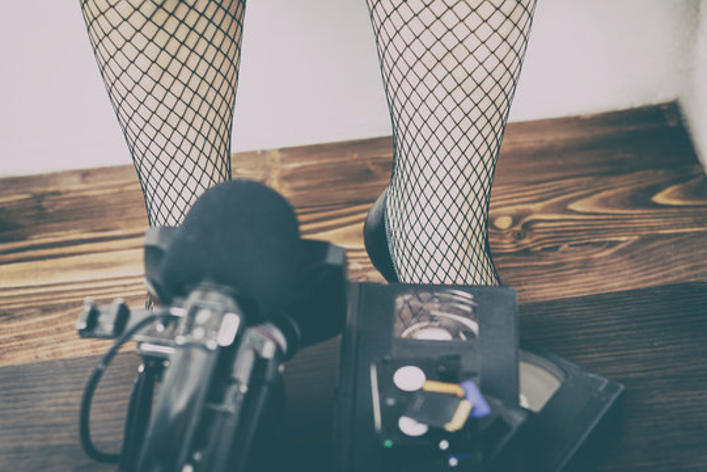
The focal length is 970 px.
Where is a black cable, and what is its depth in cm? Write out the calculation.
Pixel: (94, 384)
Edges: (84, 450), (151, 315)
Size in pixels = sqrt((151 - 84)**2 + (450 - 315)**2) = 151 px
True size ~ 8.0 cm
Depth = focal length * true size / size in pixels = 970 * 8.0 / 151 = 51.4 cm
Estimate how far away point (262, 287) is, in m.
0.482
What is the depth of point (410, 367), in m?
0.564
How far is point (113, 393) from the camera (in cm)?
67.6
